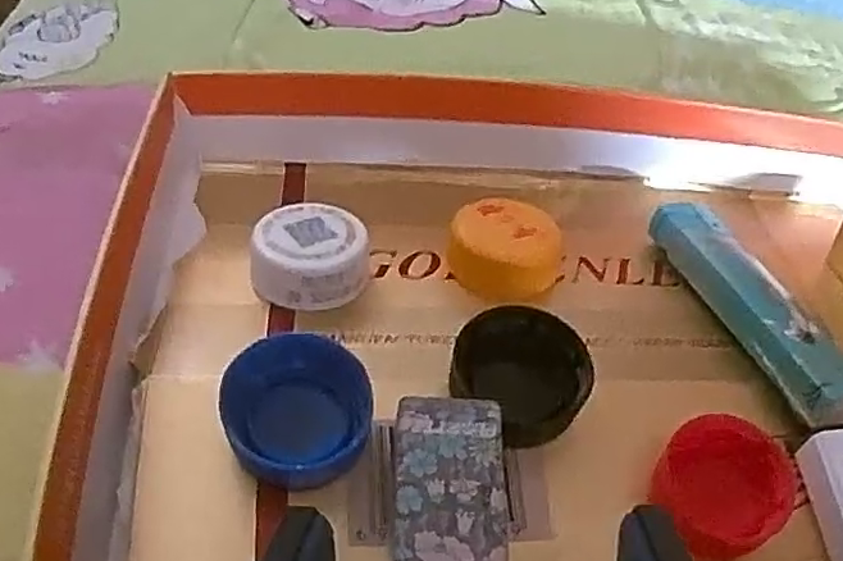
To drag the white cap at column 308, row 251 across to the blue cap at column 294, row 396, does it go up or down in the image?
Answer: down
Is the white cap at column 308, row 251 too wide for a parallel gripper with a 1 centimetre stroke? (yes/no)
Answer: Yes
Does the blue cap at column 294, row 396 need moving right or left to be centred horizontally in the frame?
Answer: right
